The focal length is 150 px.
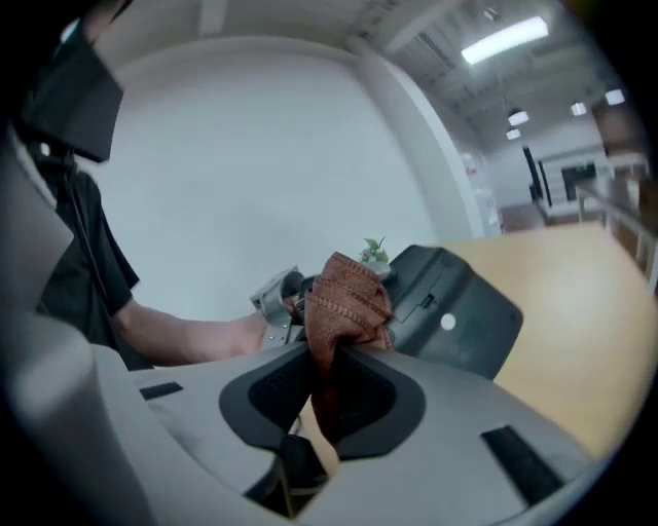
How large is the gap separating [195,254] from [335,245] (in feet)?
1.895

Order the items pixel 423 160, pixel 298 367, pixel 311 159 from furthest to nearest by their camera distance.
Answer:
pixel 423 160, pixel 311 159, pixel 298 367

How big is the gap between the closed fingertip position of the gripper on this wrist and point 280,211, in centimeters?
59.6

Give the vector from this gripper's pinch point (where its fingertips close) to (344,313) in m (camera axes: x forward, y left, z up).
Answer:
(-0.009, -0.017, 0.018)

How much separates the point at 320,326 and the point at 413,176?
4.526ft

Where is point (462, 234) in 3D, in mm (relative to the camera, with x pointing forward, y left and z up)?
(1038, -1103, 214)

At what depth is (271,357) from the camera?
7.6 cm

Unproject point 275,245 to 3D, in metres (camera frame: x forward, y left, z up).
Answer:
(0.595, 0.214, 0.062)

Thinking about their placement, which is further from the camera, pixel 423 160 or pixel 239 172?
pixel 423 160

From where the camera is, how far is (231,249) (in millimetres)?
527

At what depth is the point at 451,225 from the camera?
1.073m

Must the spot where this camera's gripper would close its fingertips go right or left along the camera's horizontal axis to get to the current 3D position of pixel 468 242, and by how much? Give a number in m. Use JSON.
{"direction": "right", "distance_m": 0.686}

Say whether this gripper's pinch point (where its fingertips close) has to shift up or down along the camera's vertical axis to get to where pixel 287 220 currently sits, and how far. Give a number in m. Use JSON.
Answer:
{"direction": "up", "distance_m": 0.220}

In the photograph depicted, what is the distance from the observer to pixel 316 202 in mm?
678

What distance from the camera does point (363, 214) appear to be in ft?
2.589

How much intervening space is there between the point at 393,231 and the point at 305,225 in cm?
54.0

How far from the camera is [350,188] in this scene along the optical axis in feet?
2.504

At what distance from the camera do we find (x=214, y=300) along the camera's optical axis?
19.40 inches

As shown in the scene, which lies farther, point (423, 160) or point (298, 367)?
point (423, 160)

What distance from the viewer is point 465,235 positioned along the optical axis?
102.1 cm

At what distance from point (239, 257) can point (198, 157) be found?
473 millimetres

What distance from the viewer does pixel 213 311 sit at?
48.7 centimetres

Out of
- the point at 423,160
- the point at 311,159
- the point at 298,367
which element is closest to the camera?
the point at 298,367

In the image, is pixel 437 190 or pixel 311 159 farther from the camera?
pixel 437 190

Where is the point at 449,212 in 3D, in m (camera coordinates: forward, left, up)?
(1.042, -0.986, 0.395)

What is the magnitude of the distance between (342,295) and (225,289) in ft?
1.895

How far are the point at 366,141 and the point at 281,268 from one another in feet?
3.144
